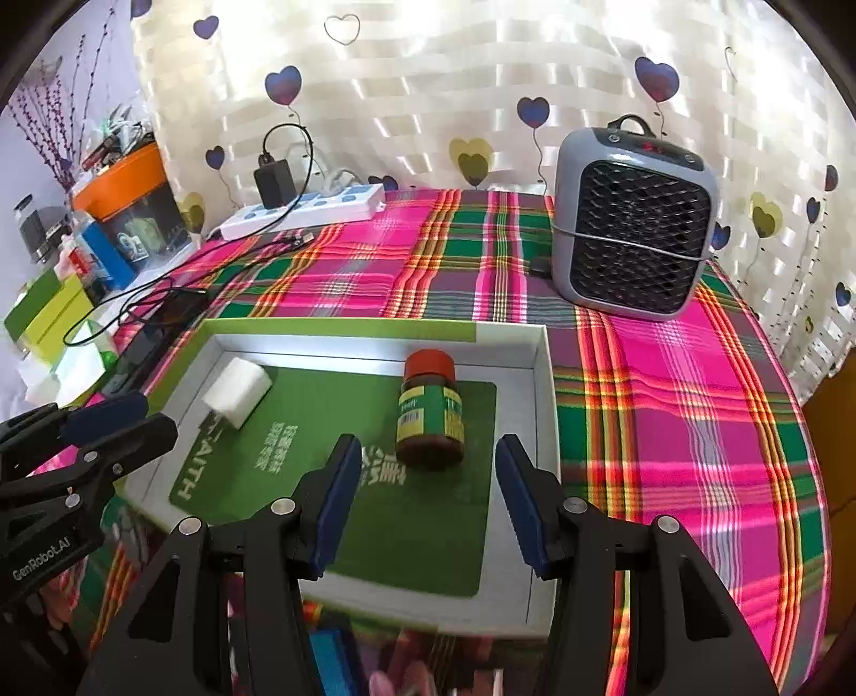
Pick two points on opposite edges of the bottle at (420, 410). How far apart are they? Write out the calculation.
Real span ~ 2.9 cm
Opposite edges: (398, 410), (462, 410)
Apparent span = 462 - 398 = 64 px
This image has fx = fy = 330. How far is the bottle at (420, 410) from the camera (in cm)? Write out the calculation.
Distance = focal length * real span / apparent span = 330 * 2.9 / 64 = 15.0 cm
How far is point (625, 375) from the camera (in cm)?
17.8
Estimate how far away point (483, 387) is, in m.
0.185
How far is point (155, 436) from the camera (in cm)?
10.6
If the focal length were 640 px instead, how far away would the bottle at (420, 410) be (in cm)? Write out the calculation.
Distance = focal length * real span / apparent span = 640 * 2.9 / 64 = 29.0 cm
